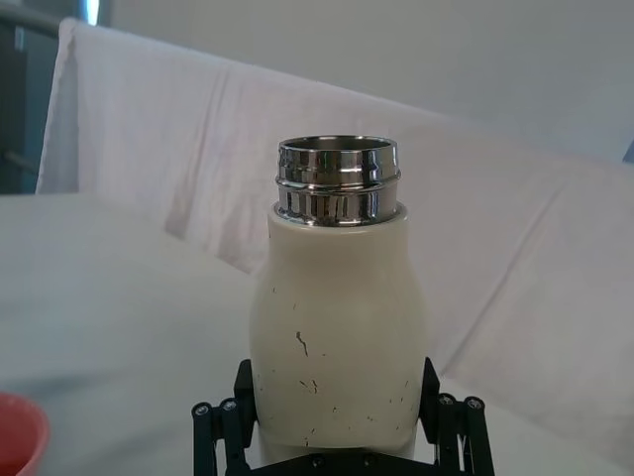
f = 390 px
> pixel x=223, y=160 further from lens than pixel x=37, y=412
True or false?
true
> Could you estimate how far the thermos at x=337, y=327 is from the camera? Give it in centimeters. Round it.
13 centimetres.
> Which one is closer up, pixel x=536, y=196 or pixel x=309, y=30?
That's pixel x=536, y=196.
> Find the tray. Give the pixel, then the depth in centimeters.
I can't spot any tray.
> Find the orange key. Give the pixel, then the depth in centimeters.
I don't see any orange key in this image.
